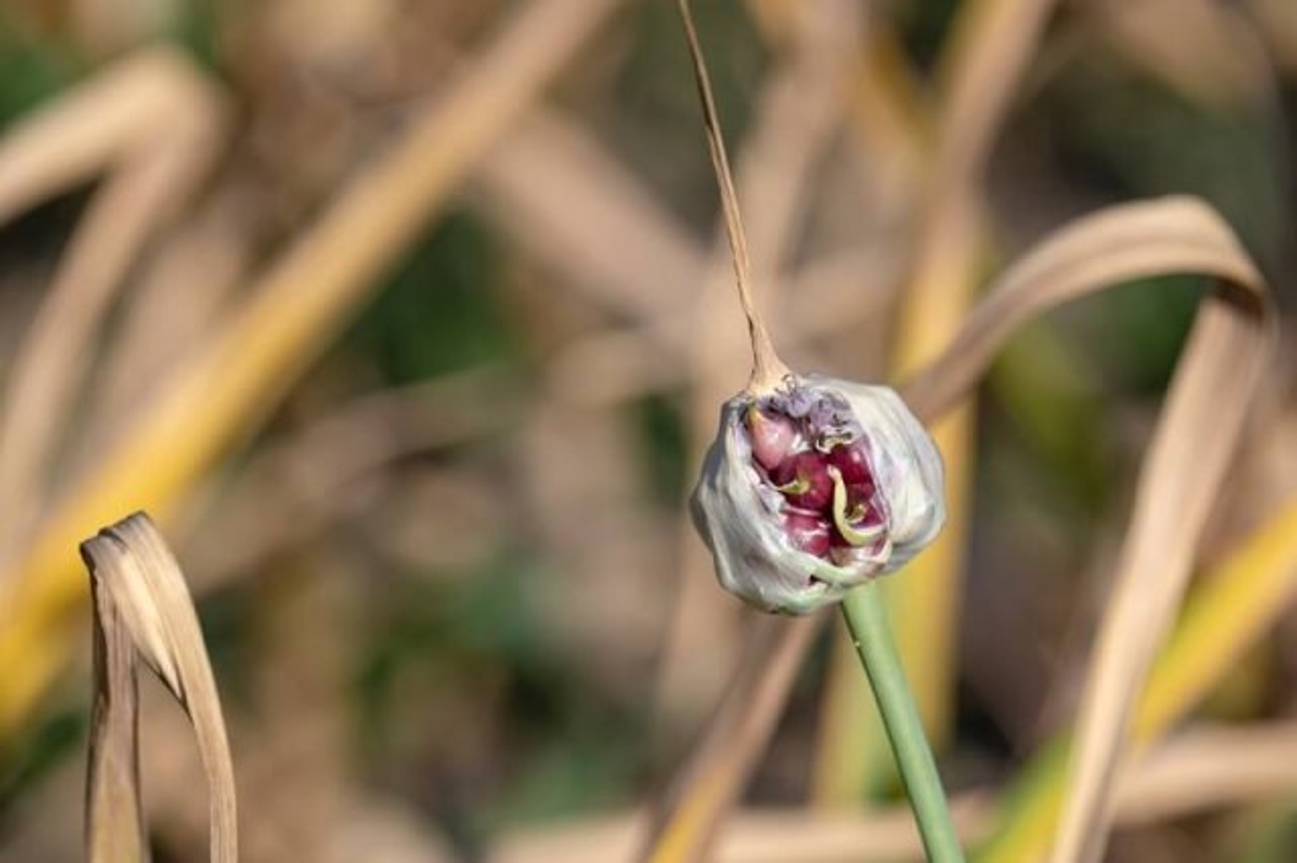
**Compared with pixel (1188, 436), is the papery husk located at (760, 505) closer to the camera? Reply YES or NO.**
YES

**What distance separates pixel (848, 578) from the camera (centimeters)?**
Roughly 53.4 cm from the viewpoint.

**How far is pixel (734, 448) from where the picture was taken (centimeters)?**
It's 53.8 cm away.

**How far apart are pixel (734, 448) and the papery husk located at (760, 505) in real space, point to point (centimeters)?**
That's roughly 1.1 cm.

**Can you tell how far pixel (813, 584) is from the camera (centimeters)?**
53.1 cm or so.

